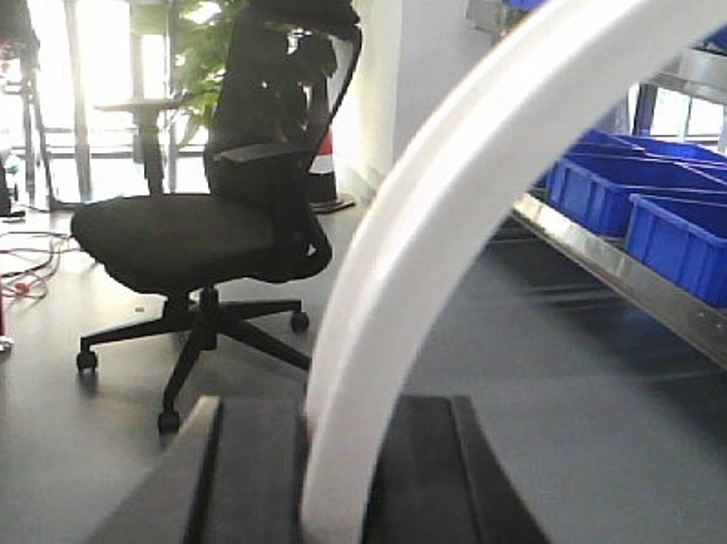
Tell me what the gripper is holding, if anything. The gripper appears to be holding a curved white tube-like object between its dark fingers.
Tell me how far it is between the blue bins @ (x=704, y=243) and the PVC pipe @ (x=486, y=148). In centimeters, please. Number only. 212
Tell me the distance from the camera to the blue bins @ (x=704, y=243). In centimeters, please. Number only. 207
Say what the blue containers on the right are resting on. The blue containers are resting on a metal shelf.
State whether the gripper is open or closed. Closed around an object
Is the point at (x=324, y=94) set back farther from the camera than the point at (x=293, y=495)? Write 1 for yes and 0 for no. 1
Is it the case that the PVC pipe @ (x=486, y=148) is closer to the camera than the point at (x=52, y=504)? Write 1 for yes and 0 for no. 1
